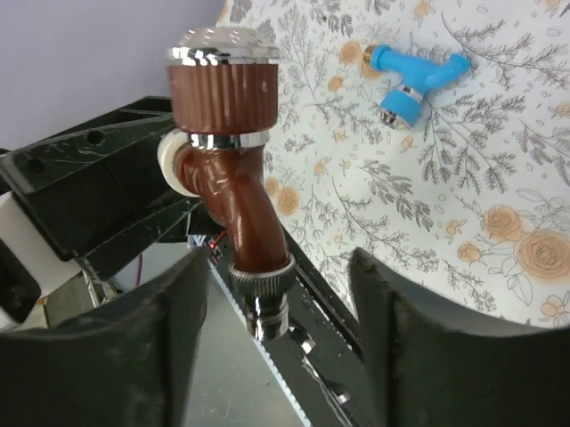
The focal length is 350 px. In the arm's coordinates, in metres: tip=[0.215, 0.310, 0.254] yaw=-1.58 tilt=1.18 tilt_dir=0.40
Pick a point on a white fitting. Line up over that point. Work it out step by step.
White fitting: at (175, 140)
Where the gripper would land: (459, 255)
Error right in the image ≈ -0.058 m
Error up in the image ≈ 0.061 m
Image right, in the arm's axes = (cos(yaw), sin(yaw)) = (cos(-1.58), sin(-1.58)) = (-0.009, -1.000)
Image up, in the arm's axes = (-sin(yaw), cos(yaw)) = (1.000, -0.009)
Move = error right * image right + error up * image up = -0.058 * (-0.009, -1.000) + 0.061 * (1.000, -0.009) = (0.062, 0.057) m
Target = tip + move = (0.215, 0.310) + (0.062, 0.057) = (0.277, 0.367) m
Distance to move = sqrt(0.062^2 + 0.057^2) = 0.084 m
Lined up before moving (within 0.02 m)? 0.084 >= 0.02, so no
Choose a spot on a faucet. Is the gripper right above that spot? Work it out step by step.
Faucet: at (424, 76)
Where the gripper would land: (459, 255)
Error right in the image ≈ -0.011 m
Error up in the image ≈ 0.171 m
Image right, in the arm's axes = (cos(yaw), sin(yaw)) = (cos(-1.58), sin(-1.58)) = (-0.009, -1.000)
Image up, in the arm's axes = (-sin(yaw), cos(yaw)) = (1.000, -0.009)
Move = error right * image right + error up * image up = -0.011 * (-0.009, -1.000) + 0.171 * (1.000, -0.009) = (0.171, 0.009) m
Target = tip + move = (0.215, 0.310) + (0.171, 0.009) = (0.386, 0.319) m
Distance to move = sqrt(0.171^2 + 0.009^2) = 0.171 m
Lined up (within 0.02 m)? 0.171 >= 0.02, so no
